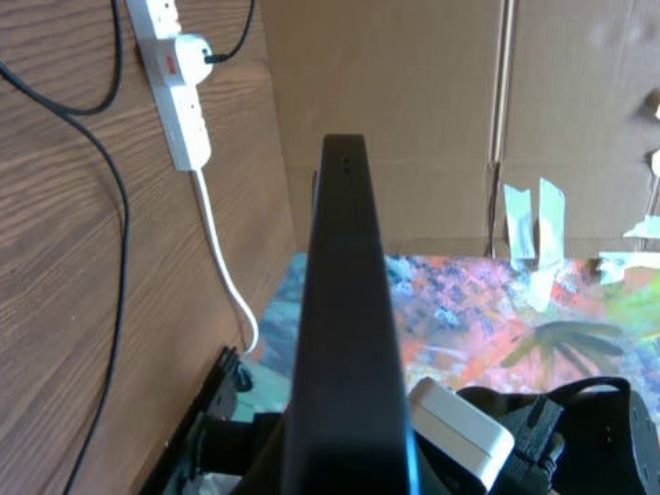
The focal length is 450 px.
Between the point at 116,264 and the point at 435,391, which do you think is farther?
the point at 116,264

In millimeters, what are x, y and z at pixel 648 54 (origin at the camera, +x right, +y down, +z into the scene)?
(549, -333, 737)

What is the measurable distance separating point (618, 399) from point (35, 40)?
0.48 meters

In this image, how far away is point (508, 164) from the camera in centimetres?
87.2

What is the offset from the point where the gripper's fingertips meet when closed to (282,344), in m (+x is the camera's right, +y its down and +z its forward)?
(-0.119, 0.206, 1.019)

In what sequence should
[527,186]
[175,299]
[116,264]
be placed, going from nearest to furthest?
[116,264]
[175,299]
[527,186]

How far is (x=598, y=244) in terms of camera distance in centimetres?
91.8

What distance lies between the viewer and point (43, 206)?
37.2cm

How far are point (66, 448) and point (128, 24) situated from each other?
414 millimetres

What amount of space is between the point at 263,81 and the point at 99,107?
1.507ft

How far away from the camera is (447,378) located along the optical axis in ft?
3.88

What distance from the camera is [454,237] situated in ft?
3.20

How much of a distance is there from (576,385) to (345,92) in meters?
0.74

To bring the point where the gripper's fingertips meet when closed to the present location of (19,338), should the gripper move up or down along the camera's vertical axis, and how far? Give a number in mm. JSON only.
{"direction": "down", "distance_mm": 36}

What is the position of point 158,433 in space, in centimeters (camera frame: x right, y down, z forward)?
(-19.8, 21.7, 52.7)

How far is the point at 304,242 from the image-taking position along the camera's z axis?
1046 millimetres

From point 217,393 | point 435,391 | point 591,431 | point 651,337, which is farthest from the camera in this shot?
point 651,337

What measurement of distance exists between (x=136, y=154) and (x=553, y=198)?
2.538ft

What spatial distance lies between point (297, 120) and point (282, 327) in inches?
19.42

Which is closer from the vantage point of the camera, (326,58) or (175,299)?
(175,299)

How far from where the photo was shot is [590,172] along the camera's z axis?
0.85 m

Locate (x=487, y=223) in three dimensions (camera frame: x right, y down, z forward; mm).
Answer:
(338, -52, 942)

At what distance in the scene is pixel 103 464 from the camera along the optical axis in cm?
44.0

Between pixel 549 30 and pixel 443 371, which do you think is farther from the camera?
pixel 443 371

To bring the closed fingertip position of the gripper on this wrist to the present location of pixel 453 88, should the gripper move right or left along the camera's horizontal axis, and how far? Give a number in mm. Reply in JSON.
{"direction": "right", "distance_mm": 227}

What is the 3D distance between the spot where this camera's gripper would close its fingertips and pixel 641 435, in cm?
20.9

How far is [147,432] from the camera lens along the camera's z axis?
0.51 metres
